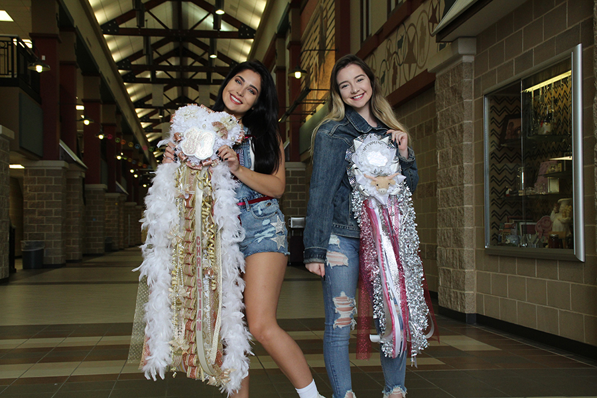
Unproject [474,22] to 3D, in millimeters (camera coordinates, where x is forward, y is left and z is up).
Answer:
(4844, -1528, 1528)

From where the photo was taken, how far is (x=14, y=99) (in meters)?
11.1

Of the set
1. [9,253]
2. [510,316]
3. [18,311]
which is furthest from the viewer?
[9,253]

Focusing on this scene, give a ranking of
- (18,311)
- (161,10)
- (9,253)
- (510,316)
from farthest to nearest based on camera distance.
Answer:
(161,10) → (9,253) → (18,311) → (510,316)

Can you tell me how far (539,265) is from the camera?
4223 mm

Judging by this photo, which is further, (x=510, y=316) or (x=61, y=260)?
(x=61, y=260)

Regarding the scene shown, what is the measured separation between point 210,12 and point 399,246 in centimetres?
1895

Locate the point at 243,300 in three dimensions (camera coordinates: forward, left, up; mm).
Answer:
(2152, 211, -392)

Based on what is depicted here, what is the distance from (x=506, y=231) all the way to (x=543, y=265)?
59 centimetres

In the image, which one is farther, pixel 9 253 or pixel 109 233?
pixel 109 233

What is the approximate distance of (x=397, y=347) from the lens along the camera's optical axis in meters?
2.11

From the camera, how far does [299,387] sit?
6.93 ft

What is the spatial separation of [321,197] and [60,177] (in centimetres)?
1225

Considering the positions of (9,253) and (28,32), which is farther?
(28,32)

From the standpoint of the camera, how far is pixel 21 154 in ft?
39.0

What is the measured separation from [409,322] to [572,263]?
223cm

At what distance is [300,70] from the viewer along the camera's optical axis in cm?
1054

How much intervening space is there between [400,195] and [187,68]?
2117 cm

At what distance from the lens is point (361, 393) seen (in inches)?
112

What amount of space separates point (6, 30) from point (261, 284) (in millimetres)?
16863

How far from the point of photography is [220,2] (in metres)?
15.8

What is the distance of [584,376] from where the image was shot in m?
3.20

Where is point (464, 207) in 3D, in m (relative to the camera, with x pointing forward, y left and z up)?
(5.16, -1.53, -0.08)
